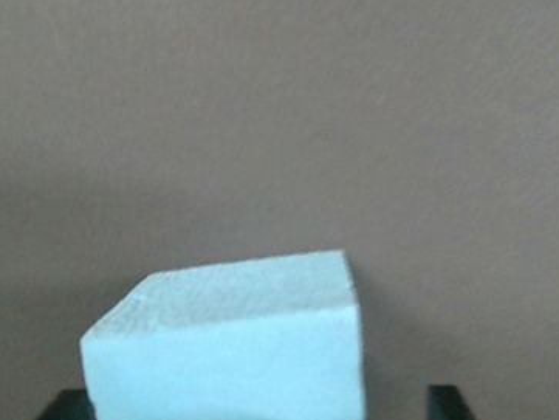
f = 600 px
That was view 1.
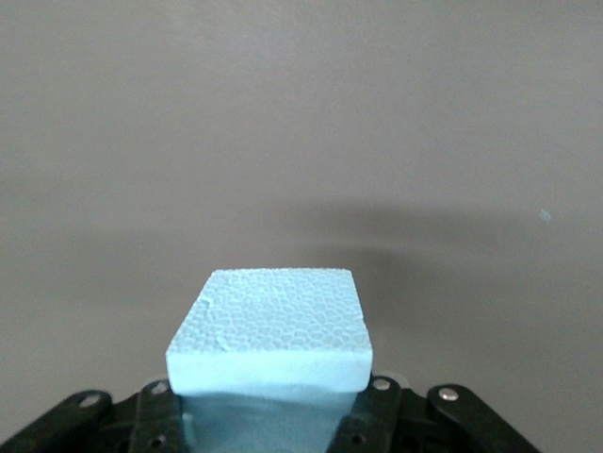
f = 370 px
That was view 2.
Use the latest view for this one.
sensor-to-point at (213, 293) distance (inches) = 5.5
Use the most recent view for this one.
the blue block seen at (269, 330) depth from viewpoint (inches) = 4.5
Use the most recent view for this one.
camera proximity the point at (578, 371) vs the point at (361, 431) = point at (361, 431)
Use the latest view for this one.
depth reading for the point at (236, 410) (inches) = 4.4
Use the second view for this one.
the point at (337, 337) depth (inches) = 4.4
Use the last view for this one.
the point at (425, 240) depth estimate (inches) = 13.7
